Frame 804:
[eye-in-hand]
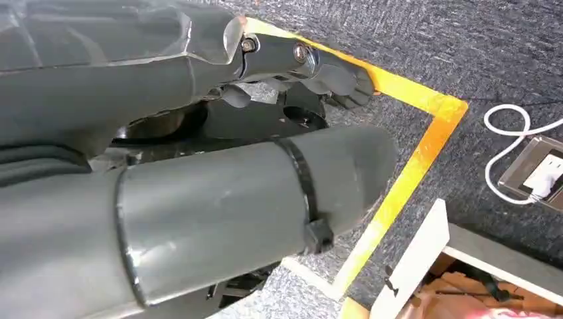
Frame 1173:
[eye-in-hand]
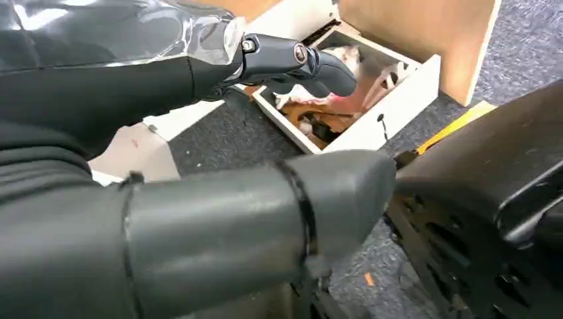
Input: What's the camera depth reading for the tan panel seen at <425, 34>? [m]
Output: 0.705 meters
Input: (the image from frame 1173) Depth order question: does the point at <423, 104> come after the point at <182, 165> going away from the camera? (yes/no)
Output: no
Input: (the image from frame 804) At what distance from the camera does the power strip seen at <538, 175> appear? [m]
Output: 0.533 meters
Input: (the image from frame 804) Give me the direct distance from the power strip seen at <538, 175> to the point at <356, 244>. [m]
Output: 0.425 meters
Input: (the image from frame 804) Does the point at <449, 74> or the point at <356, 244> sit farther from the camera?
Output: the point at <356, 244>
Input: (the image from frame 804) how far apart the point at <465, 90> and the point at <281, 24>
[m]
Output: 0.416 meters
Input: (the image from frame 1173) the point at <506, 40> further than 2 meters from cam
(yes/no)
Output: no
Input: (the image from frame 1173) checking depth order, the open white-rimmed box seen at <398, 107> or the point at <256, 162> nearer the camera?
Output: the open white-rimmed box seen at <398, 107>
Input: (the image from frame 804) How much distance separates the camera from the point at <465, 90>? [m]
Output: 0.546 meters
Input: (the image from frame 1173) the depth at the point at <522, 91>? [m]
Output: 0.709 meters
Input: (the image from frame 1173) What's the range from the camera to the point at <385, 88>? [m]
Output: 0.697 meters
